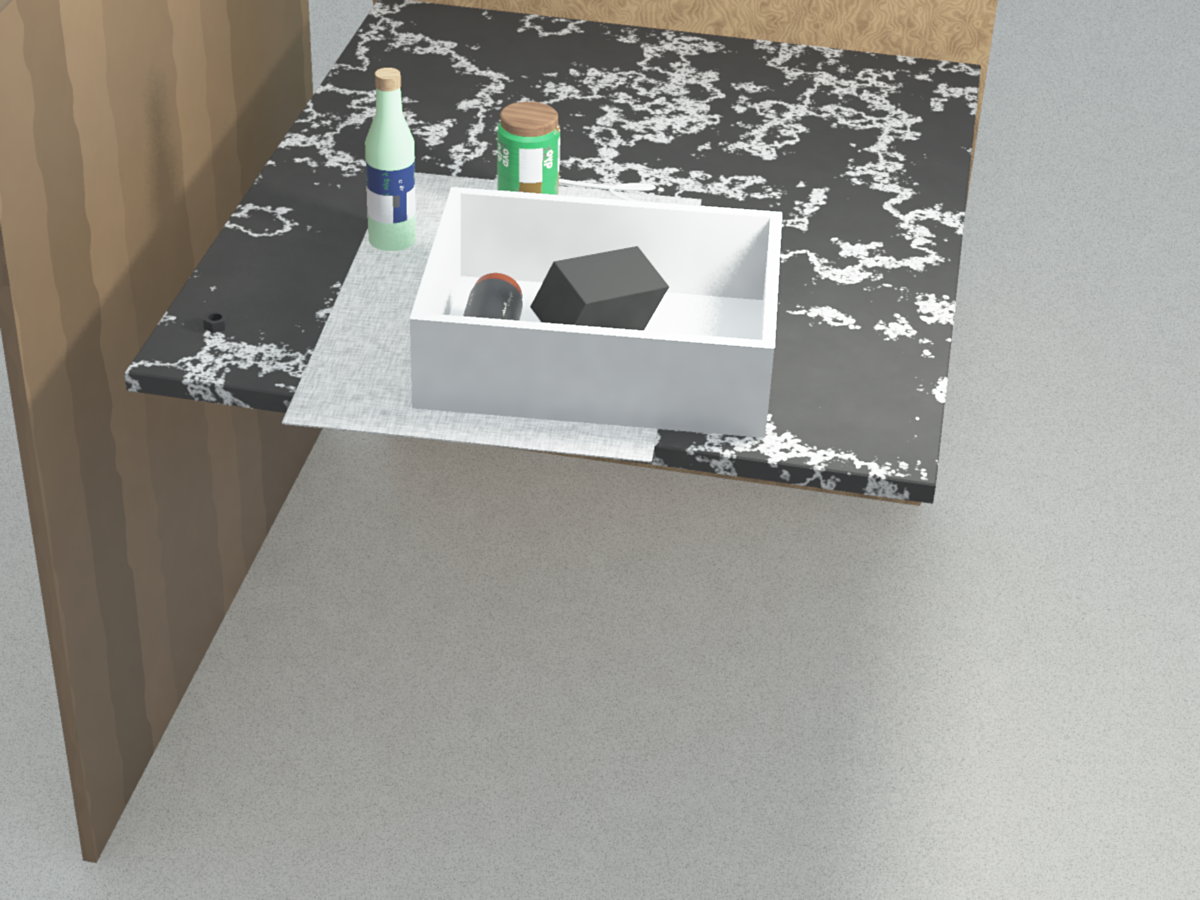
Guess how far the box near (x=601, y=291) is from the lens. 8.0 feet
What depth does the camera see the point at (x=673, y=375) at? 7.7 feet
Which has the larger depth value, the point at (x=641, y=374) or the point at (x=122, y=756)? The point at (x=122, y=756)
I want to know how far the jar near (x=528, y=149) is from the camera. 8.8 feet
So how far is the box near (x=601, y=291) from the jar near (x=528, y=149)? 1.1 feet
